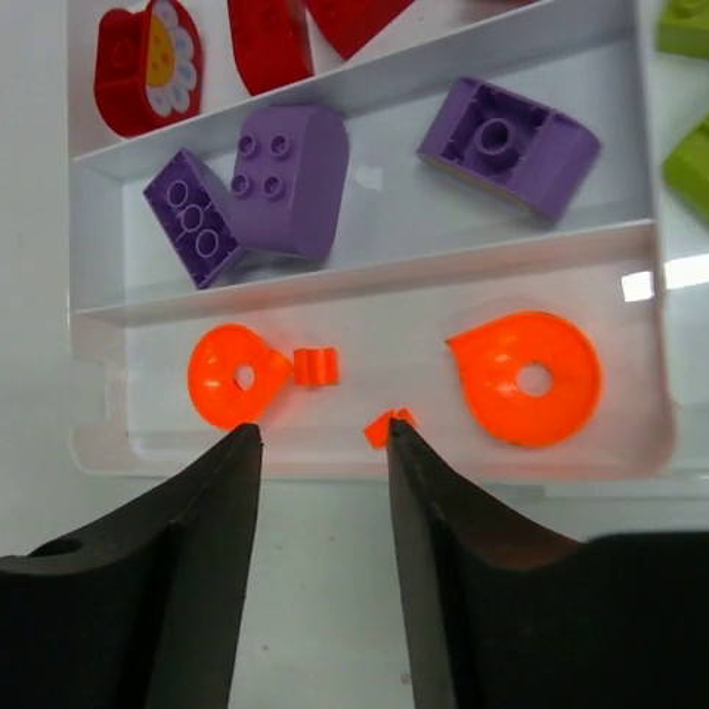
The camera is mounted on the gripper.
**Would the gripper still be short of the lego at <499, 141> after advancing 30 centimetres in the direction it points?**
No

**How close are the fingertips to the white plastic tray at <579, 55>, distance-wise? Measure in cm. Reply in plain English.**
Something like 17.6 centimetres.

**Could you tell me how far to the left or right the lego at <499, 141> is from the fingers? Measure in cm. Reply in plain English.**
6.3 centimetres to the right.

